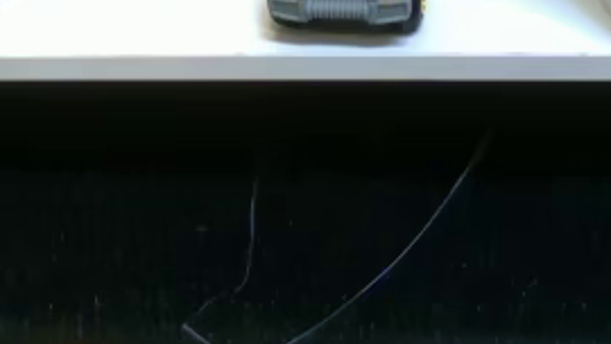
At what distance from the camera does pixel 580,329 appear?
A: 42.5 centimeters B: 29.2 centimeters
B
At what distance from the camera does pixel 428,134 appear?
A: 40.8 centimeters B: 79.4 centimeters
A
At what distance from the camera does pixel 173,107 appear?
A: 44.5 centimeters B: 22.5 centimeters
A
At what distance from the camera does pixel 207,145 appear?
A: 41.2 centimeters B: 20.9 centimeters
A
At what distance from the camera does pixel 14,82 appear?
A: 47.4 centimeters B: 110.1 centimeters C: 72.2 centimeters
A
